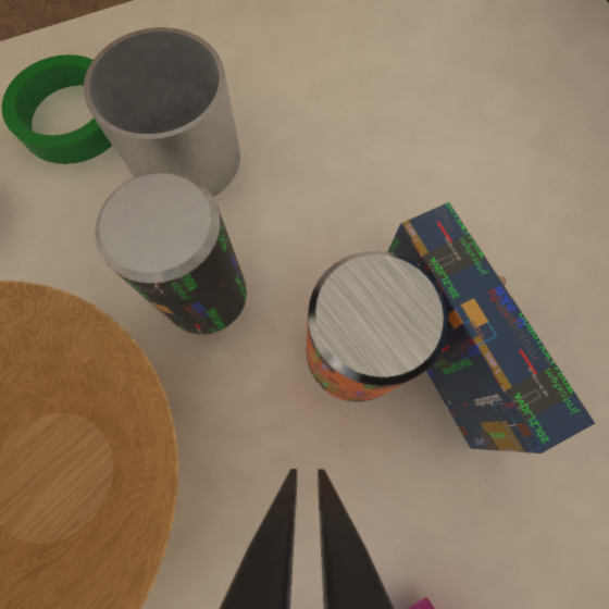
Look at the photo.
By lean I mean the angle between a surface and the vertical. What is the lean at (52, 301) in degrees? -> About 32°.
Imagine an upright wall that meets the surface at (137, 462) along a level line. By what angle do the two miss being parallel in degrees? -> About 39°.
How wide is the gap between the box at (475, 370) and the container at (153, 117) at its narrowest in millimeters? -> About 150 mm.
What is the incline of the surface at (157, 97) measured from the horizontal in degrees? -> About 89°.
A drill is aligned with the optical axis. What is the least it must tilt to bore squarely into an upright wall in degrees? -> About 73°.
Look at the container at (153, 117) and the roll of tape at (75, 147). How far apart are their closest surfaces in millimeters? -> About 18 mm.
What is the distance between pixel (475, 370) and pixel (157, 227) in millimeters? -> About 192 mm.
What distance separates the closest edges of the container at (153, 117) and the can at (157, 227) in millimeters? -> About 50 mm.
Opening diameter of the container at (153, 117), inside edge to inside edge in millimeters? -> About 90 mm.
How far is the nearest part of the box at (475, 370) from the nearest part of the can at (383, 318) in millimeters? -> About 5 mm.
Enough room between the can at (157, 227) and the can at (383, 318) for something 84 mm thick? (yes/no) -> No.
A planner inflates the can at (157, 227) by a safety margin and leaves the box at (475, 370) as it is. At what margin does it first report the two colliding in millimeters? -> About 103 mm.
